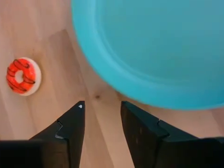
**Question:** Which has the larger distance to the camera, the plate near x=162, y=46 or the red donut near x=23, y=76?
**Answer:** the red donut

**Question:** Tell me the width of the red donut near x=23, y=76 in the real world.
**Answer:** roughly 1.8 in

